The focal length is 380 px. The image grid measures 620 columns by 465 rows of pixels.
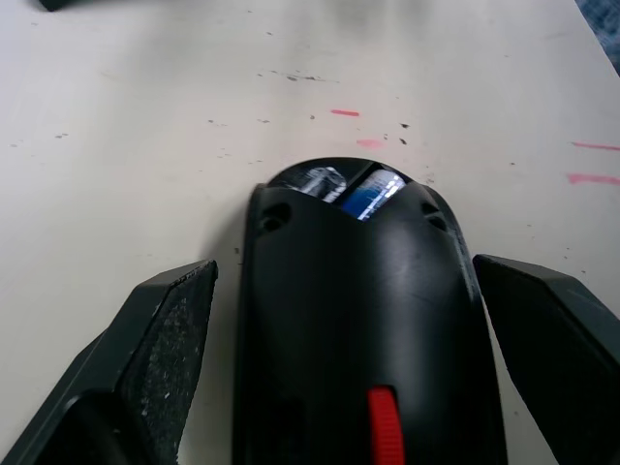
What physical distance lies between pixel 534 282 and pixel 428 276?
0.080 ft

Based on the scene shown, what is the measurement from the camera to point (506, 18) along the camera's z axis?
0.720ft

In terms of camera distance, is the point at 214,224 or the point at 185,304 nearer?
the point at 185,304

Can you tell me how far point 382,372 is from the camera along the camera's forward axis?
80 millimetres

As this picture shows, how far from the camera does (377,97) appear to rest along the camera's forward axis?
17.3cm

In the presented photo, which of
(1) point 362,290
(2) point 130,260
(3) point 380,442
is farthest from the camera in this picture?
(2) point 130,260

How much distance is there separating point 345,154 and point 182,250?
0.239ft

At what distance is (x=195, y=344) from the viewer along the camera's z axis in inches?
3.28

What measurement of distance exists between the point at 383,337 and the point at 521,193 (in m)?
0.096

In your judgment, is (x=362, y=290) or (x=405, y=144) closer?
(x=362, y=290)

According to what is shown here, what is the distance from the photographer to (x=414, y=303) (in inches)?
3.54

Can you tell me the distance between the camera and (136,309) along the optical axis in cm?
6.6

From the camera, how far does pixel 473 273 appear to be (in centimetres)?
9.9

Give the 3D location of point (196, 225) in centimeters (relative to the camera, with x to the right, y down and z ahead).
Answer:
(-4.0, -0.3, 13.0)

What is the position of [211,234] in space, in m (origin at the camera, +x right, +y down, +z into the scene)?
(-0.034, 0.000, 0.128)

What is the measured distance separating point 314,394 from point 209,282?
0.133 feet

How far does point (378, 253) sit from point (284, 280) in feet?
0.082

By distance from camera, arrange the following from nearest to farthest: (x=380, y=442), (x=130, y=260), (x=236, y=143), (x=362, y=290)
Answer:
(x=380, y=442) → (x=362, y=290) → (x=130, y=260) → (x=236, y=143)

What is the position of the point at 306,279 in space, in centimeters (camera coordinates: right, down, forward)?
(-0.2, 1.1, 9.2)

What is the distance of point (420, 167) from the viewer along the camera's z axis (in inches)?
5.90

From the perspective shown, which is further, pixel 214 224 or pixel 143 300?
pixel 214 224

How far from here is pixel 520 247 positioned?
0.130 meters
